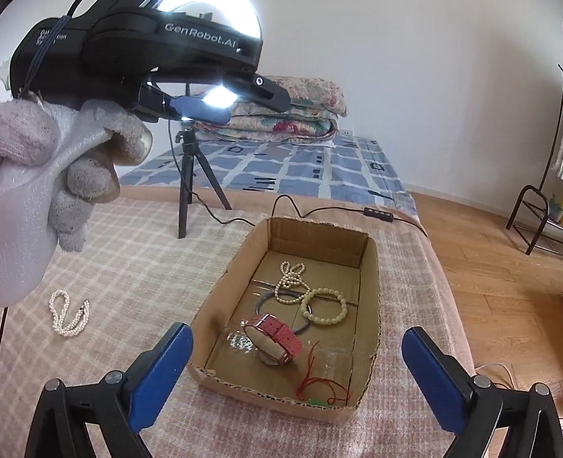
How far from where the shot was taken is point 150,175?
0.79 metres

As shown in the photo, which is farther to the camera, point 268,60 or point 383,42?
point 268,60

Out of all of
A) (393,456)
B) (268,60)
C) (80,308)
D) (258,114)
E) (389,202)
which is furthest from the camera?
(268,60)

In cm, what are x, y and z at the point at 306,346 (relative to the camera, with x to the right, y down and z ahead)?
(2.7, 13.2, 26.4)

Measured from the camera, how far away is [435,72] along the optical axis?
114.6 cm

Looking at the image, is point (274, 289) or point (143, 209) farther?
point (143, 209)

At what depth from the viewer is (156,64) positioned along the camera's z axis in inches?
4.04

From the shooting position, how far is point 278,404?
0.17m

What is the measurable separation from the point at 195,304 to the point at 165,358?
26.0 cm

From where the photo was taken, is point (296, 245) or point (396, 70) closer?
point (296, 245)

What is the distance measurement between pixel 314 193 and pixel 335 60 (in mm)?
1142

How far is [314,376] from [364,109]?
5.125ft

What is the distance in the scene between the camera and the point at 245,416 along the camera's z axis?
0.647 ft

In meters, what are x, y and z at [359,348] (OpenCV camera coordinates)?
(0.085, 0.130, 0.248)

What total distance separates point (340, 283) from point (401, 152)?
1458mm

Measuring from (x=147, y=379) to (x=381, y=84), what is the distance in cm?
168.2

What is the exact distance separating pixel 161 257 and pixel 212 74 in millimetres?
350

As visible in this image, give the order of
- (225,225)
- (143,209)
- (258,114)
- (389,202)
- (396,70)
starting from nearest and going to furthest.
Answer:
(225,225) < (143,209) < (389,202) < (258,114) < (396,70)

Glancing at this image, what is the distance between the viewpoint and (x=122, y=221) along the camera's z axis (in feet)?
1.63

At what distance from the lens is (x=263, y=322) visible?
0.741ft

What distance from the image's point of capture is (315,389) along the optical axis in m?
0.22

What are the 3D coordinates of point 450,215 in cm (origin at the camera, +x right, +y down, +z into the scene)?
(106.0, -10.8, 134.9)

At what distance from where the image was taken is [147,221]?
497 mm
